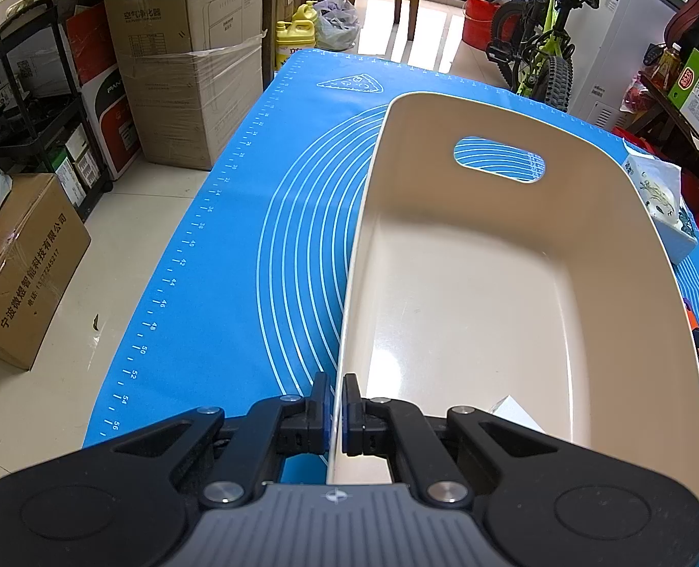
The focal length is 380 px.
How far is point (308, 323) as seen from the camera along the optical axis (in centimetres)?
26.6

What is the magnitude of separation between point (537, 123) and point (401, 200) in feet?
0.433

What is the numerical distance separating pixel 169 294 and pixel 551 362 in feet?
0.989

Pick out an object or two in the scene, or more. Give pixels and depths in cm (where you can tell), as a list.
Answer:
- cream plastic bin (463, 287): 29.7 cm
- blue mat (235, 263): 28.8 cm
- white scrap (510, 410)

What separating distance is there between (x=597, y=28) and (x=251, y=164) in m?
1.473

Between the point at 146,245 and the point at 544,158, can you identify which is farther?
the point at 146,245

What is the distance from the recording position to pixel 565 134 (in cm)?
24.9

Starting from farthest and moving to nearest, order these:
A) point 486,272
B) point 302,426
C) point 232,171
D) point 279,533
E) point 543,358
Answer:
point 232,171 → point 486,272 → point 543,358 → point 302,426 → point 279,533

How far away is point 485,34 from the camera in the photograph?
1.654m

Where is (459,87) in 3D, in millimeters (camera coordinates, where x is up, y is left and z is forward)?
(288, -164, 492)

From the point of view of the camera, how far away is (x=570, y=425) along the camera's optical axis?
237 millimetres

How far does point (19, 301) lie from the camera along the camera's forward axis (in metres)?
0.571

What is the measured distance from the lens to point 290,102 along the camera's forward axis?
0.420 meters

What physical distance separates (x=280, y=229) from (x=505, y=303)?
0.640ft

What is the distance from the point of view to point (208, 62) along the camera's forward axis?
744 millimetres

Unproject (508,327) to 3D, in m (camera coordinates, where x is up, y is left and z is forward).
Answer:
(-0.034, -0.126, 0.282)

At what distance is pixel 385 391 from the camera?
24.4cm

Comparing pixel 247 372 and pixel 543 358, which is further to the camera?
pixel 543 358
